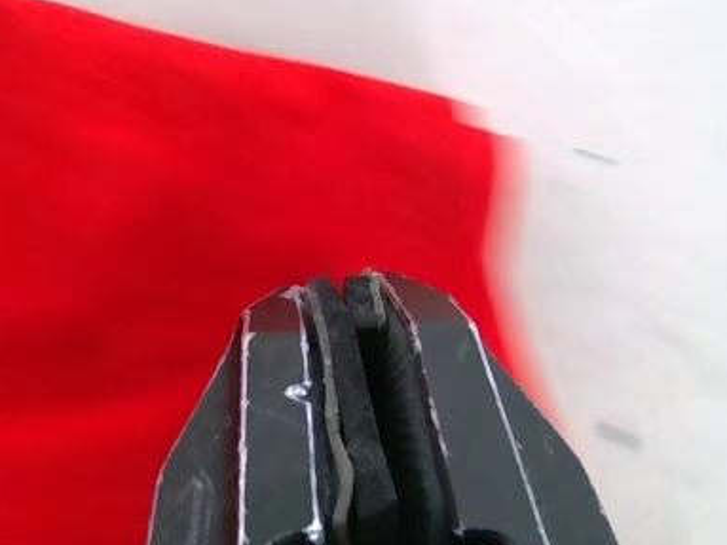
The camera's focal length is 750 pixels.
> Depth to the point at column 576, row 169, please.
Around 13.6 centimetres
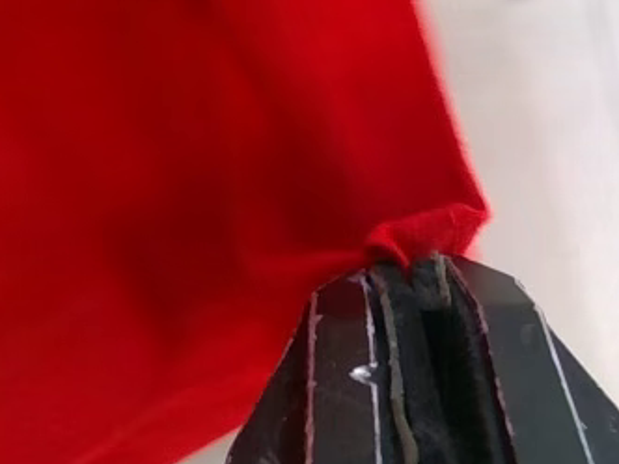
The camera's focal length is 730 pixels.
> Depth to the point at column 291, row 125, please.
Around 10.4 centimetres
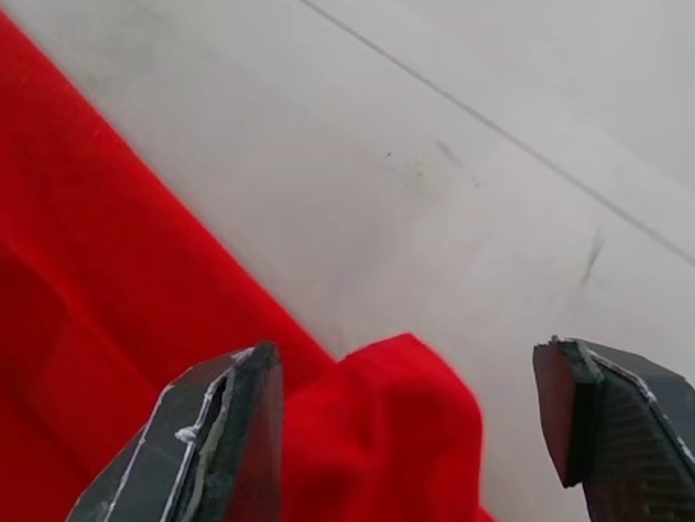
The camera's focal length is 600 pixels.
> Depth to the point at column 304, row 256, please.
Around 15.8 centimetres
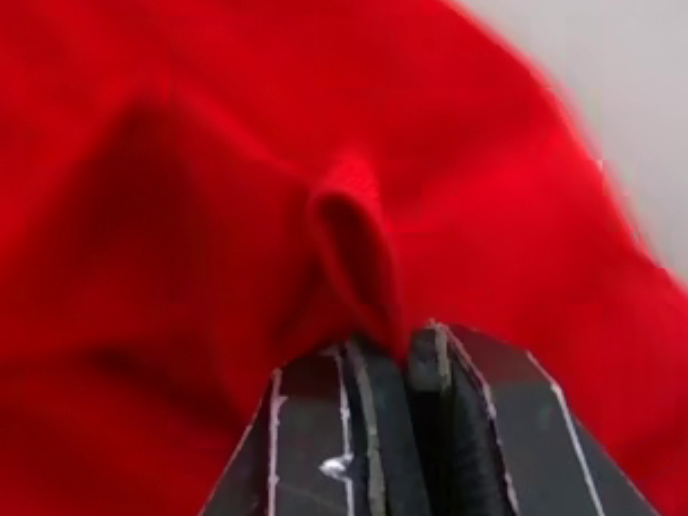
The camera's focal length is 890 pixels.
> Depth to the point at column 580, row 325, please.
Around 11.7 centimetres
